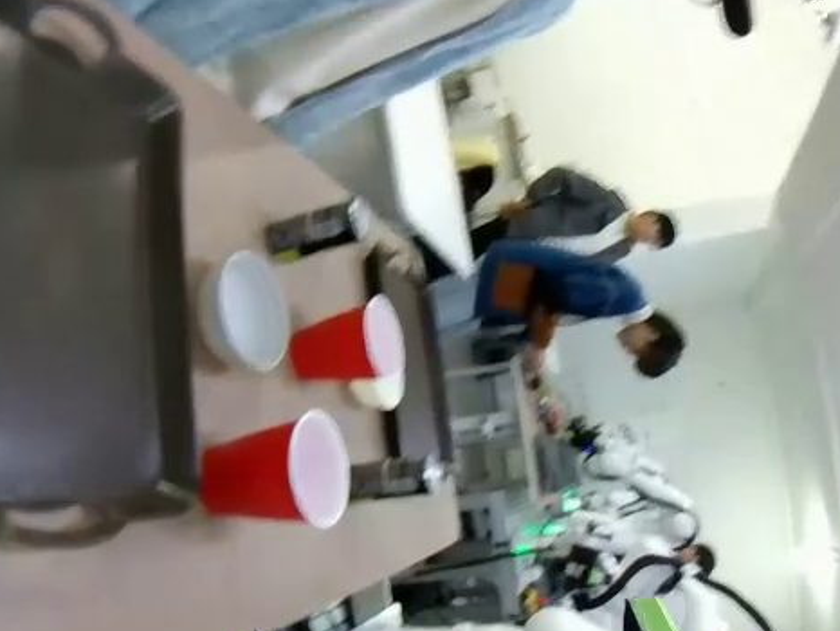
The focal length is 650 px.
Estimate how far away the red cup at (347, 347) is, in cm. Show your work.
Physical span ≈ 7.5 cm
Edges: (337, 316), (358, 378)
Span in pixels = √((358 − 337)² + (378 − 316)²) = 65 px
Distance = focal length × physical span ÷ span in pixels = 650 × 7.5 ÷ 65 = 75.0 cm
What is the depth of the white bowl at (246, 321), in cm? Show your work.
Physical span ≈ 11.2 cm
Edges: (244, 251), (244, 365)
Span in pixels = 365 − 251 = 114 px
Distance = focal length × physical span ÷ span in pixels = 650 × 11.2 ÷ 114 = 63.9 cm
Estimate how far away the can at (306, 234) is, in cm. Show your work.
Physical span ≈ 12.8 cm
Edges: (266, 247), (373, 214)
Span in pixels = √((373 − 266)² + (247 − 214)²) = 112 px
Distance = focal length × physical span ÷ span in pixels = 650 × 12.8 ÷ 112 = 74.3 cm
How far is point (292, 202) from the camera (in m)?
0.81
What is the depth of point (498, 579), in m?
2.41
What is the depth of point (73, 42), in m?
0.43
